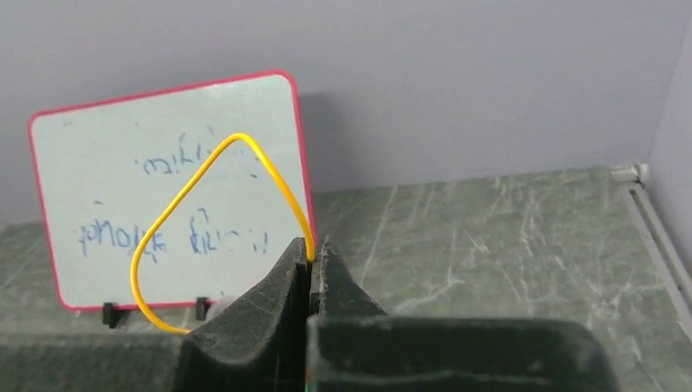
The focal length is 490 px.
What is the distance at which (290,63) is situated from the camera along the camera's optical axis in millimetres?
678

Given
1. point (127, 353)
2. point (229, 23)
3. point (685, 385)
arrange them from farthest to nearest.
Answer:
1. point (229, 23)
2. point (685, 385)
3. point (127, 353)

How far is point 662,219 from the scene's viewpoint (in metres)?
0.708

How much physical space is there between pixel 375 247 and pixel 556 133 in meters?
0.315

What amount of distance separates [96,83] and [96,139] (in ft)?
0.344

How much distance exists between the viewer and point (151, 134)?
65.9cm

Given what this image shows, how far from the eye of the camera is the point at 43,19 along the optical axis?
0.659 meters

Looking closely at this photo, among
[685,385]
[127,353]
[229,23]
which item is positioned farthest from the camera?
[229,23]

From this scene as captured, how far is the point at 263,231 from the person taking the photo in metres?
0.641

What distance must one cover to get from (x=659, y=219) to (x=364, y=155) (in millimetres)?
445

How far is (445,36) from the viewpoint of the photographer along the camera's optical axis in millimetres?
633

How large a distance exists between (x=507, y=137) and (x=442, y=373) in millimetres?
746

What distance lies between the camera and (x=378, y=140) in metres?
0.756

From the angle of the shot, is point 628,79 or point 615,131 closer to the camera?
point 628,79

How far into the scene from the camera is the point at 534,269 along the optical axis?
0.648m

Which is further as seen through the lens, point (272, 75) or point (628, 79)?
point (628, 79)

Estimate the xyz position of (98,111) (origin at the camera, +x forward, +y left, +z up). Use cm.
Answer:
(67.0, 34.7, 11.8)

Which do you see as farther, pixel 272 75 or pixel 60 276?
pixel 60 276

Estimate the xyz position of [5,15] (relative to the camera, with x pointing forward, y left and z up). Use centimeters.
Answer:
(65.8, 47.4, 25.2)

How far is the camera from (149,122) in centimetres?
65.6

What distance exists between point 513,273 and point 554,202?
143mm

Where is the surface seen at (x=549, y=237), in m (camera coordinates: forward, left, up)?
(0.679, -0.281, -0.057)

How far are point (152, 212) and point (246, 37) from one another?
0.275 m
